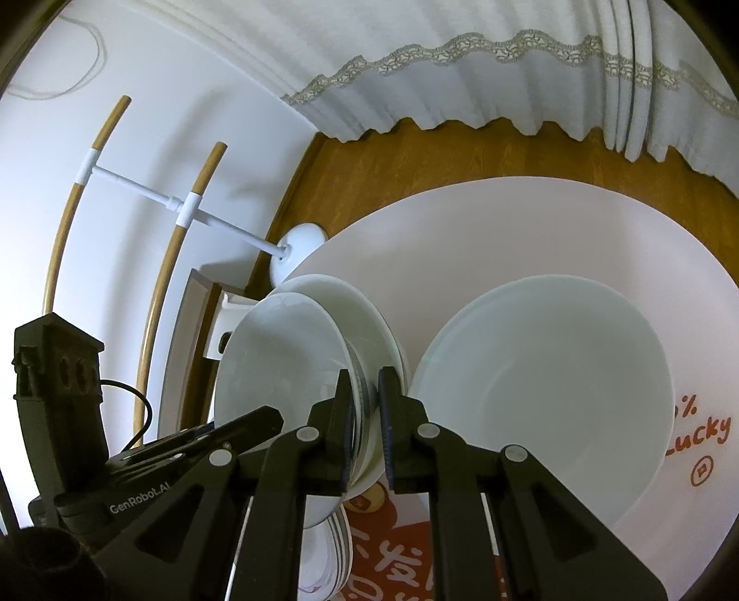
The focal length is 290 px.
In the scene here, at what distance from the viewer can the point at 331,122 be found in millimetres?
1241

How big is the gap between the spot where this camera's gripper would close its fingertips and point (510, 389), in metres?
0.080

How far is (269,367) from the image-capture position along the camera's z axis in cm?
17.0

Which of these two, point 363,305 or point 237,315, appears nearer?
point 363,305

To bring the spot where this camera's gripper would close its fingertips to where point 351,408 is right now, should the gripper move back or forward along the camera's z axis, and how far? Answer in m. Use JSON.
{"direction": "back", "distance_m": 0.031}

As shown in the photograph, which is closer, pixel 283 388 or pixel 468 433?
pixel 468 433

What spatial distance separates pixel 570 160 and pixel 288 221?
1426 mm

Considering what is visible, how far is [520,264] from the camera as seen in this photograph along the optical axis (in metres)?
0.158

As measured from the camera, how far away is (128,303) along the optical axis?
100.9cm

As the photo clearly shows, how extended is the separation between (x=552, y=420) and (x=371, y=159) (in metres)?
1.423

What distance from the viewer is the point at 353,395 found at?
10.3 cm

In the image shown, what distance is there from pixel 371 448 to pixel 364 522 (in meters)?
0.126

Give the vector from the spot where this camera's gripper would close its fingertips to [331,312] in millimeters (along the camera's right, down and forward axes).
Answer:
(-17, -33, 14)

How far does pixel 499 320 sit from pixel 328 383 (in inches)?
4.02

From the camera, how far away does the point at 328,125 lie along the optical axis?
1.279 meters

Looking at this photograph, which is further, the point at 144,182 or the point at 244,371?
the point at 144,182

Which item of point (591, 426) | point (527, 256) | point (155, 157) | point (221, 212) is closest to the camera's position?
point (591, 426)

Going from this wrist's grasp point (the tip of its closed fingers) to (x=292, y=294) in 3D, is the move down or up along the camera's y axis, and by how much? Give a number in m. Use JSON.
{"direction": "up", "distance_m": 0.043}

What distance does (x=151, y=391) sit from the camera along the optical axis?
117.0 centimetres

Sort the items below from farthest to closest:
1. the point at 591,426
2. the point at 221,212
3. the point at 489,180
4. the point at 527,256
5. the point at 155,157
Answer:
1. the point at 221,212
2. the point at 155,157
3. the point at 489,180
4. the point at 527,256
5. the point at 591,426

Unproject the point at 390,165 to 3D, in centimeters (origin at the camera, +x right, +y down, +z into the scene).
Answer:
(13.0, -67.0, 122.9)

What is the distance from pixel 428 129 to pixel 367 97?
0.326m

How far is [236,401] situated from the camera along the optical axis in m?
0.162

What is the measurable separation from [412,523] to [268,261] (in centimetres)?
148.6

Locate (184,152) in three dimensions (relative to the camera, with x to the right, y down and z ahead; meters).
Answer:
(-0.851, -0.735, 1.010)

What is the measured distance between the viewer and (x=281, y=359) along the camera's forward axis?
17.0 centimetres

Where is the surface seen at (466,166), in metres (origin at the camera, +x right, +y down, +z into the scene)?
(0.421, -0.568, 1.001)
